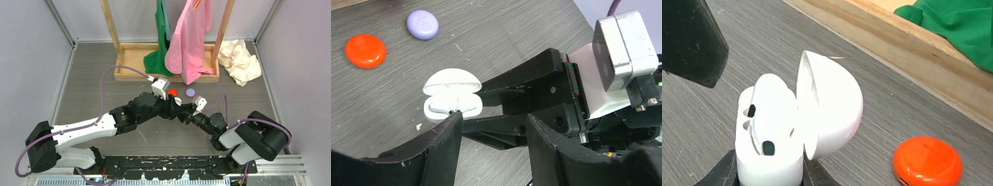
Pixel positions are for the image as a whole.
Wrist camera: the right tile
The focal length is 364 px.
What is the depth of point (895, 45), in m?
0.359
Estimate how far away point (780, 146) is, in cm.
10.5
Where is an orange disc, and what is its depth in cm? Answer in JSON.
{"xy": [927, 165], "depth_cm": 26.6}
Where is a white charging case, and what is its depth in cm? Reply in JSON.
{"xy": [819, 110], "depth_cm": 10.5}
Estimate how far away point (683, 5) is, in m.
0.103
